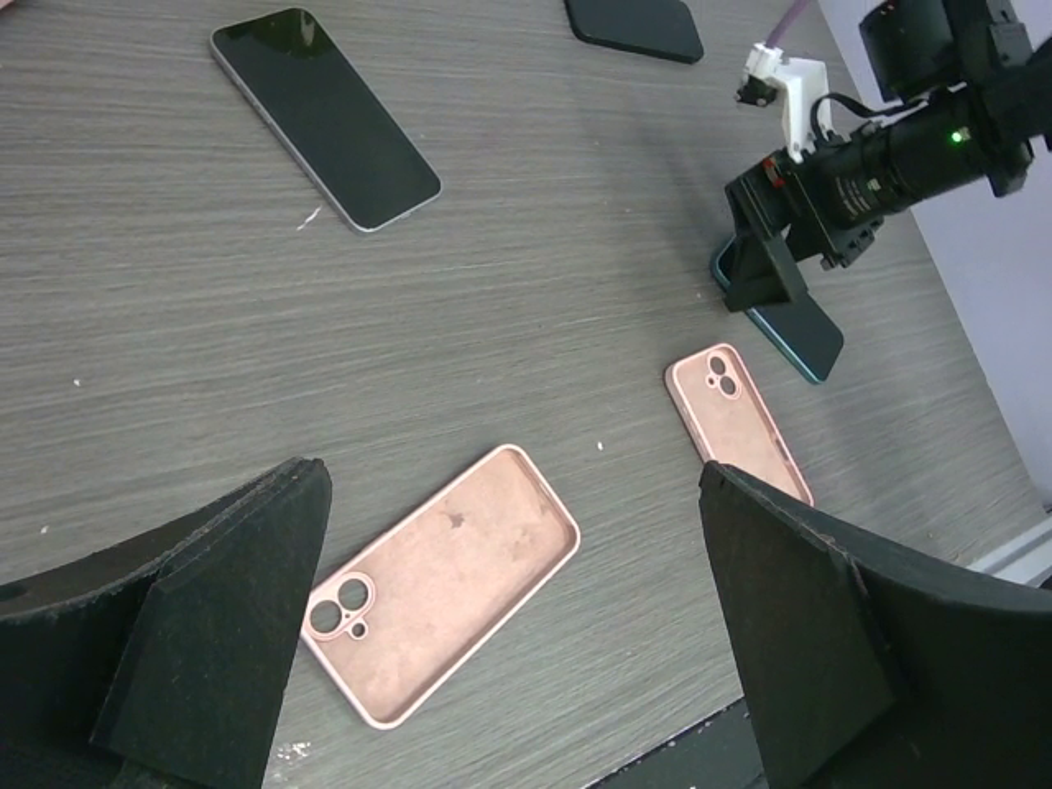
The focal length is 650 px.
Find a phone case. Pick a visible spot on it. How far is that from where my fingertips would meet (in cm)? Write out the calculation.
Where the fingertips would meet: at (513, 477), depth ≈ 14.9 cm
Phone case: at (447, 576), depth ≈ 37.0 cm
Forward = object depth − fingertip depth = 37.0 − 14.9 = 22.1 cm
Right of the fingertips ≈ -4.2 cm
Down from the fingertips ≈ 8.4 cm
Total distance = √(forward² + right² + down²) = √(22.1² + (-4.2)² + 8.4²) = 24.0 cm
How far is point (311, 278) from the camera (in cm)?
39.0
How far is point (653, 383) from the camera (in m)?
0.483
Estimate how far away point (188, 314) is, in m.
0.352
